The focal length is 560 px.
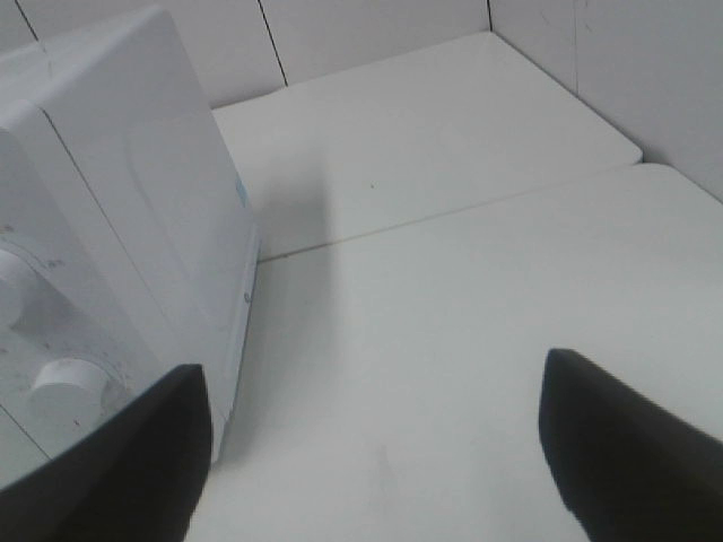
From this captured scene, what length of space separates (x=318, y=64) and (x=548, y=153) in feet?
1.660

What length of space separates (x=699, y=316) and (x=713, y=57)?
0.646ft

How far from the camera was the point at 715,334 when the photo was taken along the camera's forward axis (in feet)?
1.277

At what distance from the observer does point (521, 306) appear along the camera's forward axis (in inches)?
17.78

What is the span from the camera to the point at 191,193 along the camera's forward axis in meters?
0.435

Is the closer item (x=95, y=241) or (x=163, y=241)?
(x=95, y=241)

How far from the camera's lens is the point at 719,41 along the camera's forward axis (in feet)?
1.381

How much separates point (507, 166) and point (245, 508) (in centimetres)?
45.9

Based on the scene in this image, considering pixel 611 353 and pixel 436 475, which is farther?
pixel 611 353

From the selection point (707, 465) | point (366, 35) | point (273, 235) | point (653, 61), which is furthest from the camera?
point (366, 35)

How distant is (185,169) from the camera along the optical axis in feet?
1.410

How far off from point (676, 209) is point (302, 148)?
19.21 inches

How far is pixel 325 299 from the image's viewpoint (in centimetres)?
50.9

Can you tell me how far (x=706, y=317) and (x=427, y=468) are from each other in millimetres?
229

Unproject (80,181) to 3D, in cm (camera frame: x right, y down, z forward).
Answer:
(-13.7, -3.3, 27.8)

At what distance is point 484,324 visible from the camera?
0.442 meters

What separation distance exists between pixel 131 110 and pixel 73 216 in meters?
0.109

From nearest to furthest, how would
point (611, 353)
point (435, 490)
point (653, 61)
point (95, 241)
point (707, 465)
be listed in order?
point (707, 465) → point (95, 241) → point (435, 490) → point (611, 353) → point (653, 61)

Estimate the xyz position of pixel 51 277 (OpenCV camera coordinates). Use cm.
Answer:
(-15.0, 1.3, 27.6)

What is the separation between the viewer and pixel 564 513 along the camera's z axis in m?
0.304

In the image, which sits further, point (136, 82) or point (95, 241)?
point (136, 82)

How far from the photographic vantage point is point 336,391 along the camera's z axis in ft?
1.350

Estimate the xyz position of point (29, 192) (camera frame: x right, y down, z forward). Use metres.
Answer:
(-0.147, -0.025, 0.253)
